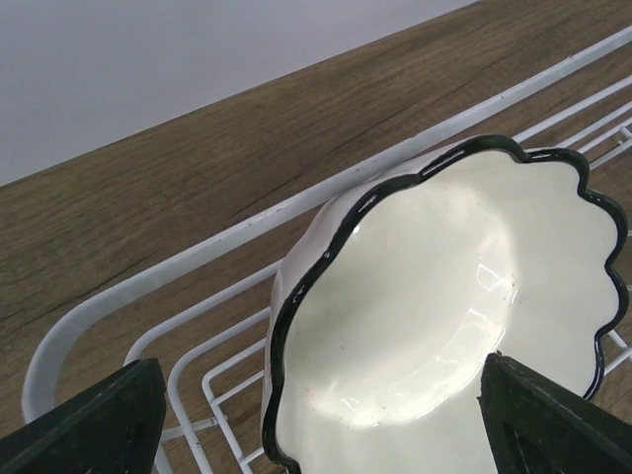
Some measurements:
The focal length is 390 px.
Prompt: What's the distance from my viewpoint to the spot at [97, 45] (centimeters)? Leave out the unit.
Response: 19.7

Prompt: Depth comparison between the spot at [481, 146] and the spot at [337, 384]: which is farther?
Response: spot at [337, 384]

Prompt: Would you say the spot at [348, 184] sits under 9 cm away from the camera? Reply YES or NO.
Response: NO

Prompt: Estimate the camera's range to the spot at [582, 69]. Give it in centimeters. Leave out the unit.
Response: 30.7

Prompt: How far into the scene is the spot at [16, 291], counting from the camera (centimeters)? Leave out the unit.
Response: 21.1

Prompt: Report the depth value at the spot at [346, 128]. Give it in centimeters. Leave out the unit.
Response: 26.9

Prompt: How far apart, point to point, are the spot at [582, 69] and the spot at [97, 45] (centimeters)? Leave out the unit.
Response: 34.5

